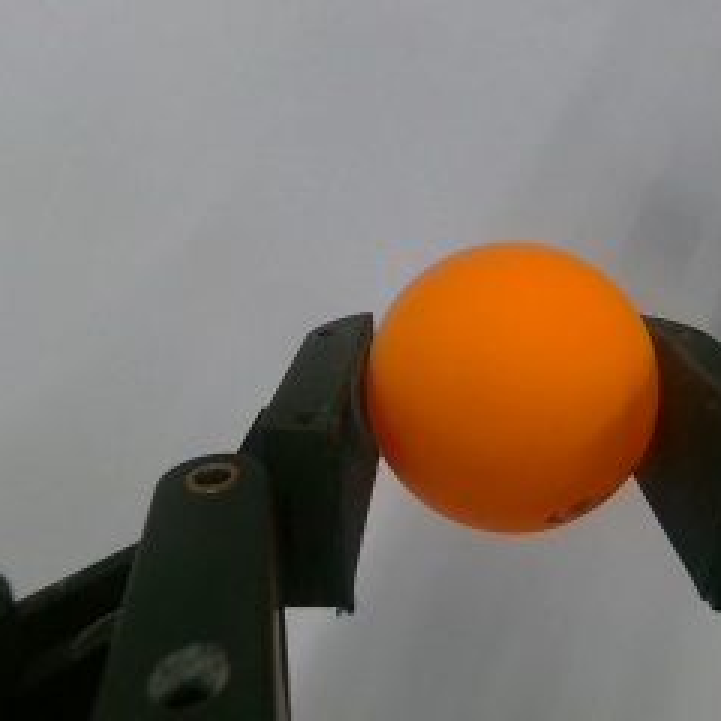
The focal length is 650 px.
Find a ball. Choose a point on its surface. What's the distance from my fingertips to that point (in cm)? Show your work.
Where the fingertips would meet: pixel (494, 372), depth: about 11.2 cm
Ball: pixel (512, 389), depth: about 8.4 cm
Forward = object depth - fingertip depth = 8.4 - 11.2 = -2.8 cm
Right of the fingertips: about 0.0 cm
Down from the fingertips: about 0.2 cm
Total distance = sqrt(forward^2 + right^2 + down^2) = sqrt((-2.8)^2 + 0.0^2 + 0.2^2) = 2.8 cm
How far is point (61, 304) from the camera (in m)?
0.20
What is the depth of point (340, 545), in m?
0.08
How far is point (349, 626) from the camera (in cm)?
18.3
